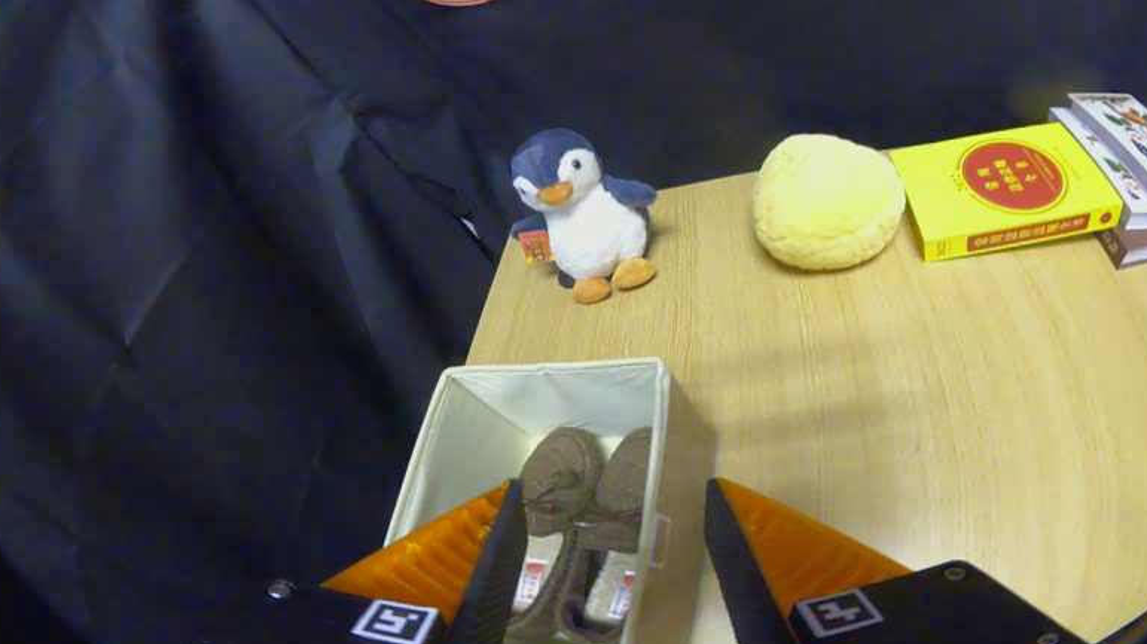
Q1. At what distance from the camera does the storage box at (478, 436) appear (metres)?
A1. It's roughly 0.389 m from the lens.

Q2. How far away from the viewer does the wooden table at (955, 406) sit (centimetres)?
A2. I'd estimate 33.6 cm.

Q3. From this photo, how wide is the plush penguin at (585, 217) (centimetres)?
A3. 15.1 cm wide.

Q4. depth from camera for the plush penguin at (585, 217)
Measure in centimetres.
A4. Its depth is about 53.0 cm.

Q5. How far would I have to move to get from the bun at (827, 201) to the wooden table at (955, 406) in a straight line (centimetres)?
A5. Roughly 24.5 cm in a straight line.

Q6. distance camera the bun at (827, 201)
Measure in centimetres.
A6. Estimated at 41.6 cm.

